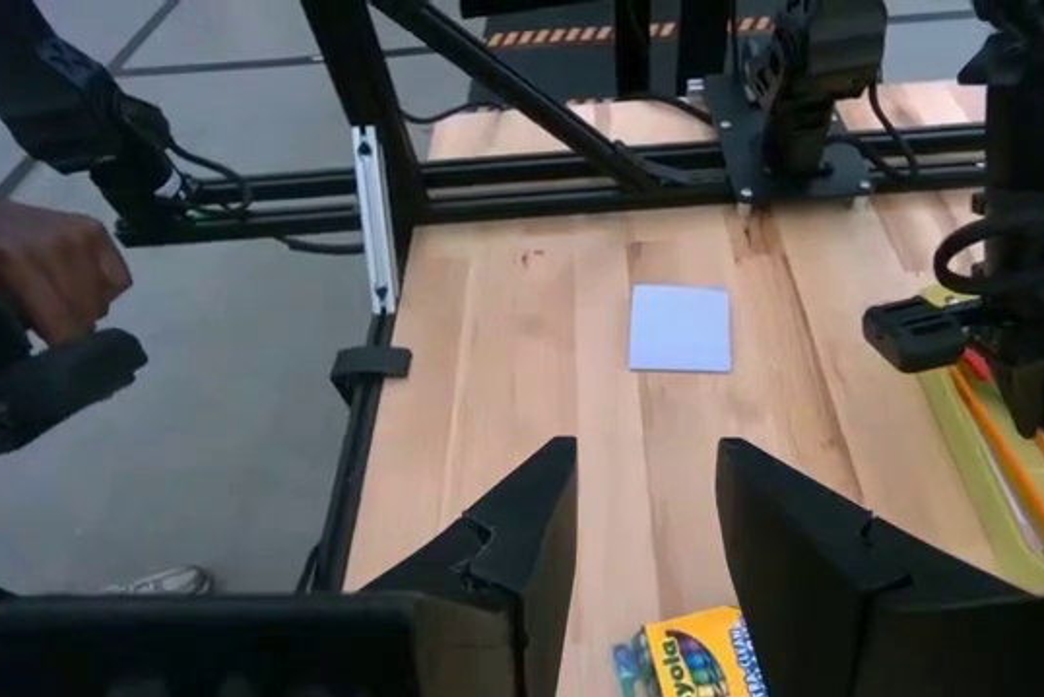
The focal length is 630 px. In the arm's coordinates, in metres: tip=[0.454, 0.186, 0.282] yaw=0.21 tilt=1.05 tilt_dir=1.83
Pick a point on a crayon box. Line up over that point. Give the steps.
Crayon box: pixel (701, 653)
Where the gripper would land: below the picture
Gap right in the picture ~ 0.024 m
Gap up in the picture ~ 0.035 m
Picture right, in the arm's axes = (cos(yaw), sin(yaw)) = (cos(0.21), sin(0.21)) = (0.978, 0.208)
Picture up, in the arm's axes = (-sin(yaw), cos(yaw)) = (-0.208, 0.978)
Move = gap right * picture right + gap up * picture up = 0.024 * (0.978, 0.208) + 0.035 * (-0.208, 0.978) = (0.016, 0.039) m
Goal = tip + move = (0.454, 0.186) + (0.016, 0.039) = (0.470, 0.225) m
Length of the move = sqrt(0.016**2 + 0.039**2) = 0.042 m
Lined up before the move (within 0.02 m)? 0.042 >= 0.02, so no
